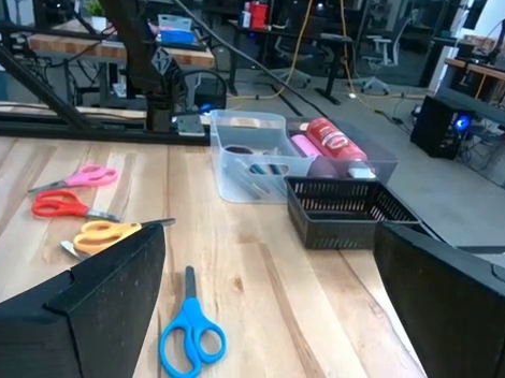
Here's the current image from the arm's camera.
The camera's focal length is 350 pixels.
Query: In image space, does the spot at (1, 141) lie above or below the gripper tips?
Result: above
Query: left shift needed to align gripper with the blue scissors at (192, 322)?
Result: yep
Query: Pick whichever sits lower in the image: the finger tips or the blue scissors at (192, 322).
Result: the blue scissors at (192, 322)
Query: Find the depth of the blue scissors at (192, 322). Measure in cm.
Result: around 31.5 cm
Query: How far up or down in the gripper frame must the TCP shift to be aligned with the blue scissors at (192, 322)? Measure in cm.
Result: down by 17.4 cm
